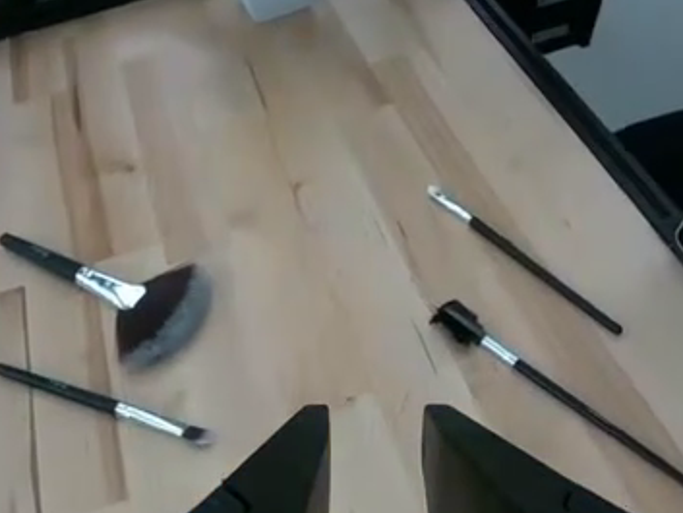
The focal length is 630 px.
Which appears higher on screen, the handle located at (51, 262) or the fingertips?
The handle located at (51, 262) is higher in the shot.
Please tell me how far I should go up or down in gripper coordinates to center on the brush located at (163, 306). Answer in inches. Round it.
The gripper should go 2 in down.
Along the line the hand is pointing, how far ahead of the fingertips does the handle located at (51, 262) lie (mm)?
274 mm in the pointing direction.
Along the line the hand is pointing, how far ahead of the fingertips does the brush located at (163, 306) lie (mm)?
231 mm in the pointing direction.
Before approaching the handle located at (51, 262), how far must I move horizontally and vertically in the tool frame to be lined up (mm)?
Move 176 mm left and 42 mm down.
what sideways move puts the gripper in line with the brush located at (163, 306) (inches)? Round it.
That's 4 in left.
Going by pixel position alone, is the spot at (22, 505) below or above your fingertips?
In the picture, the spot at (22, 505) is below the fingertips.
